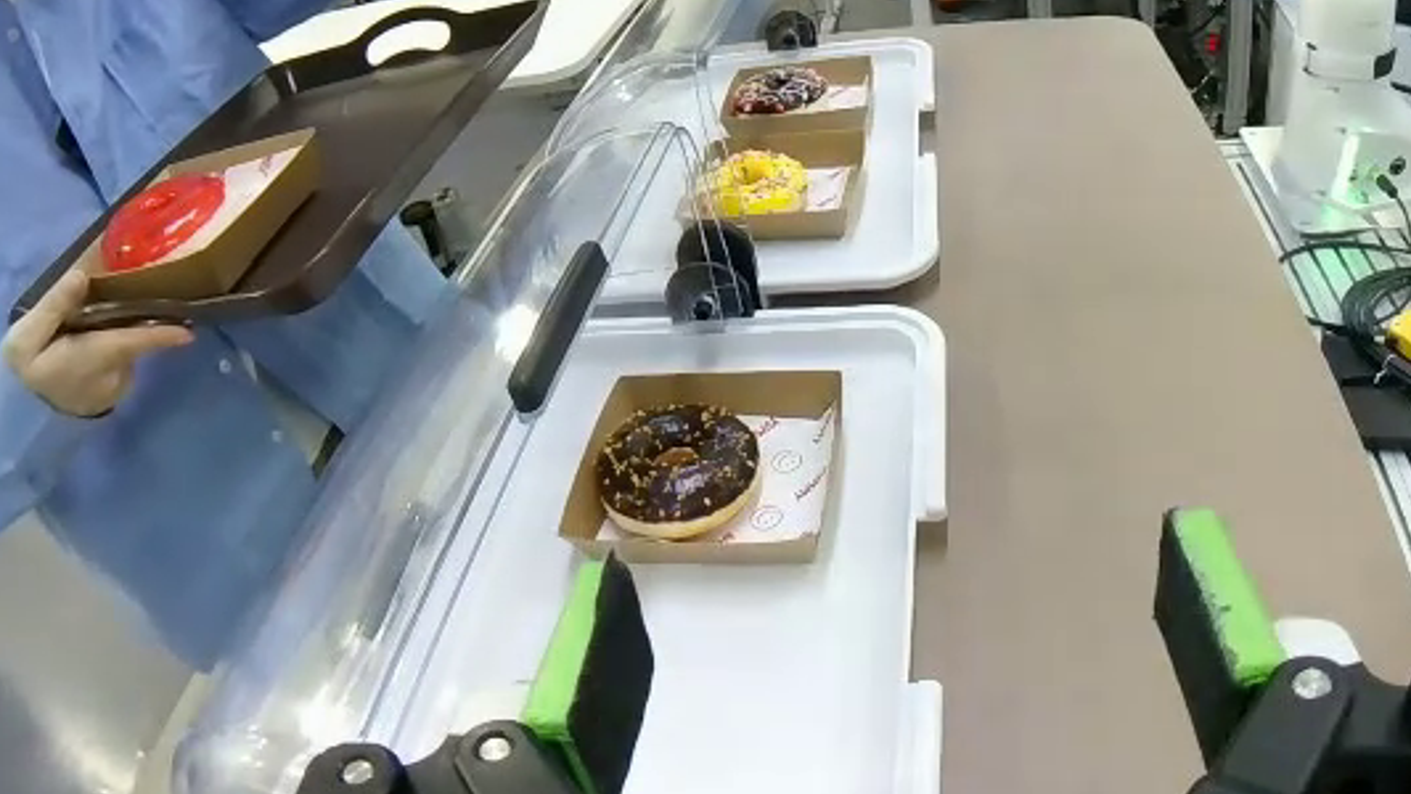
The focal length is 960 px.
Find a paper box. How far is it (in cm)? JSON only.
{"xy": [792, 408], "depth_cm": 57.2}
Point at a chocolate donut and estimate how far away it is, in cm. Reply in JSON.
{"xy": [681, 467], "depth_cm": 52.2}
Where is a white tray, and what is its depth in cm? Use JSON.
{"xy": [792, 739], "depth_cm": 39.8}
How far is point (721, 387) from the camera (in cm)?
57.6
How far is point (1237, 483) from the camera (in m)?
0.491
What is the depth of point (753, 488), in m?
0.509
